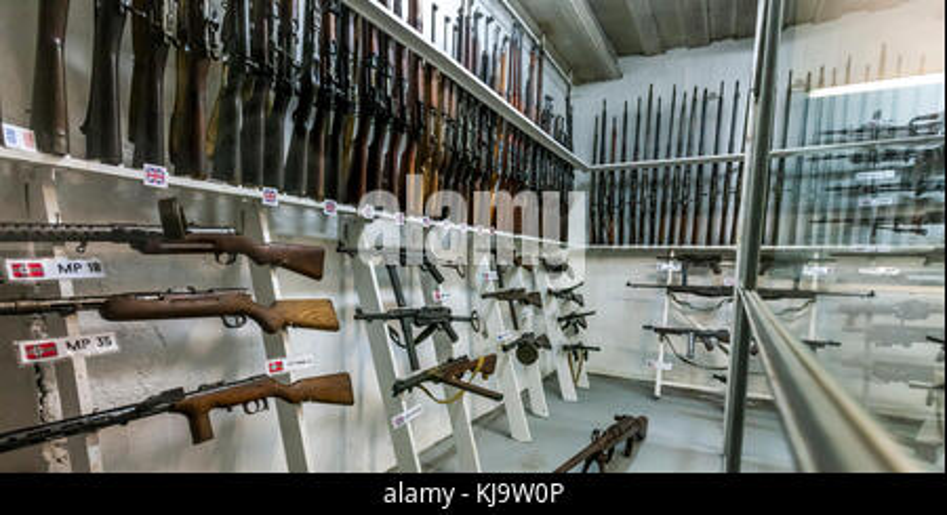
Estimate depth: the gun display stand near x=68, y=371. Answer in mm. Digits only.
1181

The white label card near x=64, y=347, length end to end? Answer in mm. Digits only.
236

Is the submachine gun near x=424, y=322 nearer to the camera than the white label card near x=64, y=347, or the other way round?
white label card

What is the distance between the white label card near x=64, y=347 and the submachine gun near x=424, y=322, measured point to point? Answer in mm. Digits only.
1215

